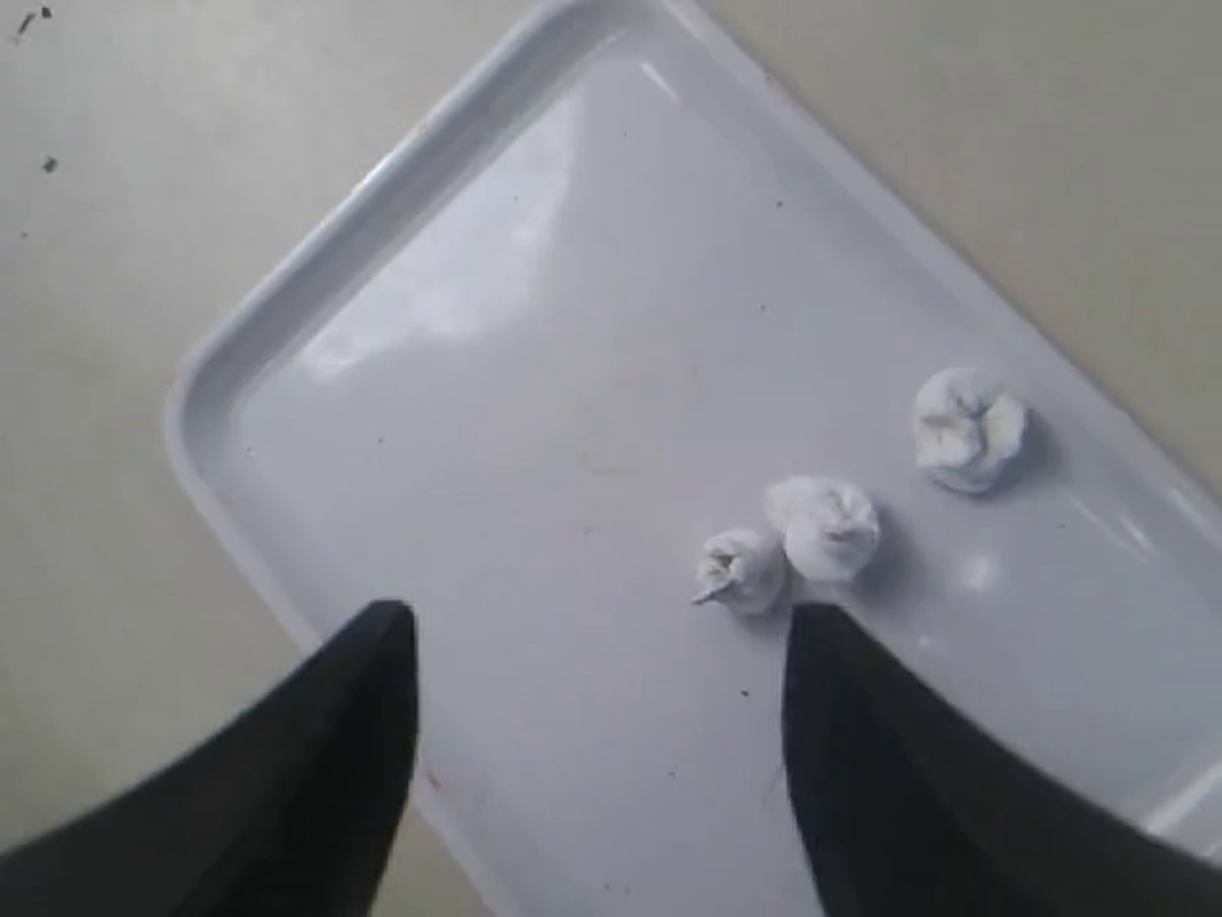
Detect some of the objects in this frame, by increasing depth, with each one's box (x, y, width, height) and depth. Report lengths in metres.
1. crumpled white ball: [913, 367, 114, 126]; 0.218 m
2. crumpled white ball: [693, 529, 94, 86]; 0.225 m
3. crumpled white ball: [766, 478, 114, 105]; 0.228 m
4. white tray: [168, 0, 1054, 917]; 0.250 m

